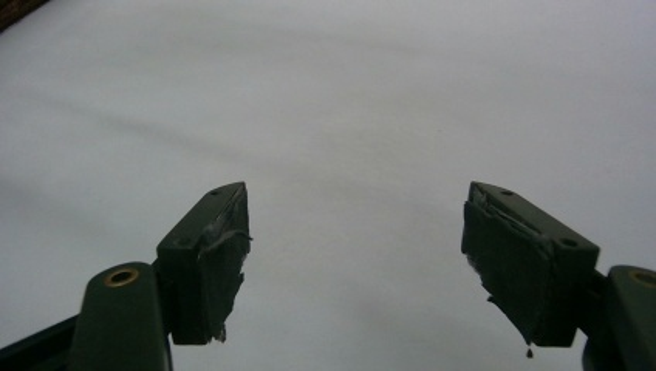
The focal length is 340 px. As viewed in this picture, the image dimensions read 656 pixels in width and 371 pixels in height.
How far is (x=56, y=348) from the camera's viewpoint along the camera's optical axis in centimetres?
5.9

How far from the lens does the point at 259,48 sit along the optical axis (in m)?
0.265

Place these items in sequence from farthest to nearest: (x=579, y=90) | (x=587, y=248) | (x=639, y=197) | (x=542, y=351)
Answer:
(x=579, y=90), (x=639, y=197), (x=542, y=351), (x=587, y=248)

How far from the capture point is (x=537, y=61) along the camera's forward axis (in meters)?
0.228

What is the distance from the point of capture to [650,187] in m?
0.171

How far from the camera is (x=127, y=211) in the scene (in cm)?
19.4

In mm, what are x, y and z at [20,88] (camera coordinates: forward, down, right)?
(268, -77, -246)

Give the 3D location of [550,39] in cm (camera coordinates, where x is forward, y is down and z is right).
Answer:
(23.9, -10.5, 16.0)

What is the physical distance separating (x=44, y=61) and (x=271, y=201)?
0.856 feet

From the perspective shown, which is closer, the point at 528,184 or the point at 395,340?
the point at 395,340

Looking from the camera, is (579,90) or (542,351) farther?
(579,90)

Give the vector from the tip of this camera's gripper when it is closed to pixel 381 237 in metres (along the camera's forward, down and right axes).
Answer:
(0.057, 0.020, 0.018)

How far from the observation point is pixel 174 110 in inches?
9.29

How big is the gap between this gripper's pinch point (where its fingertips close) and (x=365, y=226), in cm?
6.4

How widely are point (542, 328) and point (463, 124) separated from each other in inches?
6.06

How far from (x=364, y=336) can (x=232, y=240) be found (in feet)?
0.292

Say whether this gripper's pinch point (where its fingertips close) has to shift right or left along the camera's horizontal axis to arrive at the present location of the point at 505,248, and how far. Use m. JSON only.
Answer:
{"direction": "right", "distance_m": 0.034}

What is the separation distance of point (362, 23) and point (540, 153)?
16.5cm

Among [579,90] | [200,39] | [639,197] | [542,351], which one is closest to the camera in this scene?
[542,351]

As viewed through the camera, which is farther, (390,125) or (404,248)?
(390,125)

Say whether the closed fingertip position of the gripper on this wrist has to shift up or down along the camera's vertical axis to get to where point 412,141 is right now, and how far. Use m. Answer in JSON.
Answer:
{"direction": "up", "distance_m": 0.033}

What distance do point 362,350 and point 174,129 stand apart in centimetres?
18.1

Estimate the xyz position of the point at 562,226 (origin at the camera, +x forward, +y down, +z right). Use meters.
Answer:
(0.073, 0.009, 0.051)

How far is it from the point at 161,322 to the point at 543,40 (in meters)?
0.287

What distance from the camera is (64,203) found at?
0.202 metres

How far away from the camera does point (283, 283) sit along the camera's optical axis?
16.2 cm

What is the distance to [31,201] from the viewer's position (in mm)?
206
